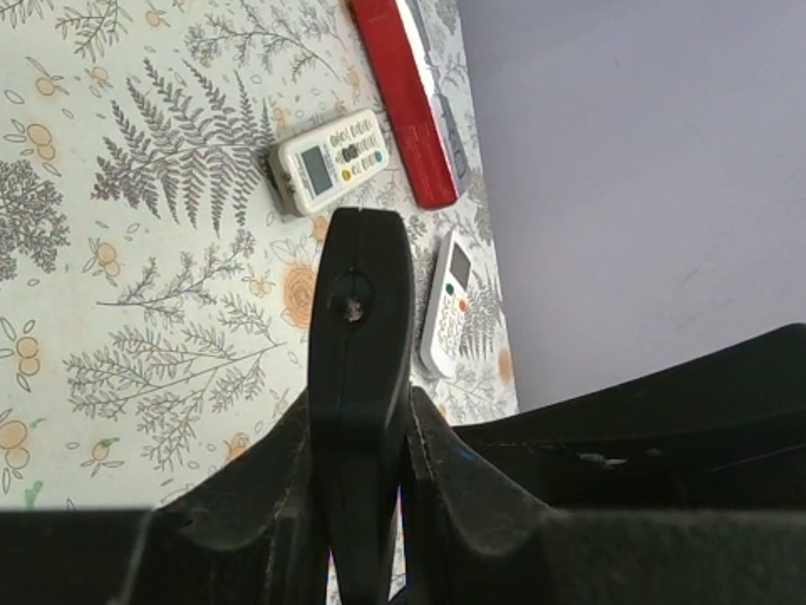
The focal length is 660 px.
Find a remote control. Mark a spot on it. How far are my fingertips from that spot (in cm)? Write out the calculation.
Where the fingertips would meet: pixel (366, 397), depth ≈ 14.9 cm
Remote control: pixel (324, 161), depth ≈ 44.2 cm
Forward = object depth − fingertip depth = 44.2 − 14.9 = 29.3 cm
Right of the fingertips ≈ -3.1 cm
Down from the fingertips ≈ -12.3 cm
Straight-line distance = √(forward² + right² + down²) = √(29.3² + (-3.1)² + (-12.3)²) = 31.9 cm
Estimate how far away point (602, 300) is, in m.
0.751
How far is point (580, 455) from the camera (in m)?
0.170
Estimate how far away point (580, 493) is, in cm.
18.6
